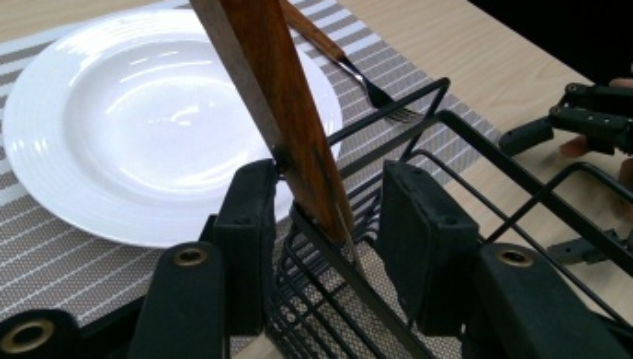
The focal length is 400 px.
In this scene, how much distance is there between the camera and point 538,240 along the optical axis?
29.6 cm

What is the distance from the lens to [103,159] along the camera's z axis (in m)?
0.247

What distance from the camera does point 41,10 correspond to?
334 millimetres

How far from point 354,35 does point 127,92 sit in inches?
8.78

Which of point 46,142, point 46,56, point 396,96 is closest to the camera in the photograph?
point 46,142

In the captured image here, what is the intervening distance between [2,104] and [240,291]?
0.956 feet

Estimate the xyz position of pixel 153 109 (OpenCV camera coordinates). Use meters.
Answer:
(-0.118, -0.051, 0.282)

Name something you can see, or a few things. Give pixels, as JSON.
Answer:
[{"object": "wooden-handled utensil", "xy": [275, 92]}]

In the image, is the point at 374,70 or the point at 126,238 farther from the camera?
the point at 374,70

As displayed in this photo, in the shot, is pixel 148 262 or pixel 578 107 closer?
pixel 148 262

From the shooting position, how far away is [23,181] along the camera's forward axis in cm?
20.1

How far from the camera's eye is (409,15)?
44.1cm

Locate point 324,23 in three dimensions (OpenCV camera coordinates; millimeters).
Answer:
(8, -157, 399)

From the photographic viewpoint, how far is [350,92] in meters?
0.345

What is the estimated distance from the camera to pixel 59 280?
21.1 centimetres

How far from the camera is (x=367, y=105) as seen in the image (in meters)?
0.341

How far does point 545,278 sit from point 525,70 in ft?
1.372

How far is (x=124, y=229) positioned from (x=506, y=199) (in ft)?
0.884
